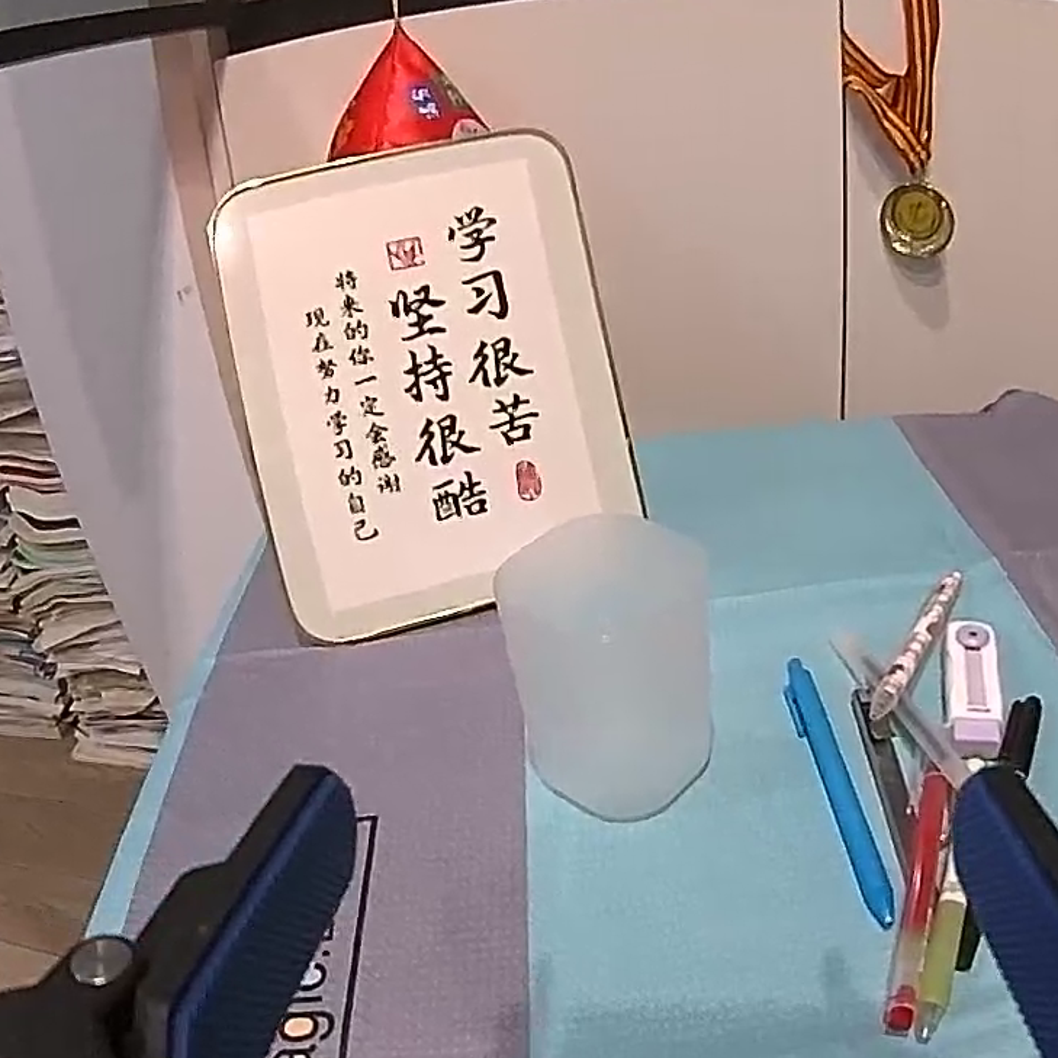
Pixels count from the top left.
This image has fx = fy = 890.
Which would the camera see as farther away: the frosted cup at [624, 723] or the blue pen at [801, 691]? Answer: the blue pen
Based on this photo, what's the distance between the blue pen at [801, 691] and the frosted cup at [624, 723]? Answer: 10.3 centimeters
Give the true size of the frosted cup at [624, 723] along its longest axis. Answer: 11.7 centimeters
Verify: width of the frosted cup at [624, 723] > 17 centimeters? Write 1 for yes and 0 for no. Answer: 0
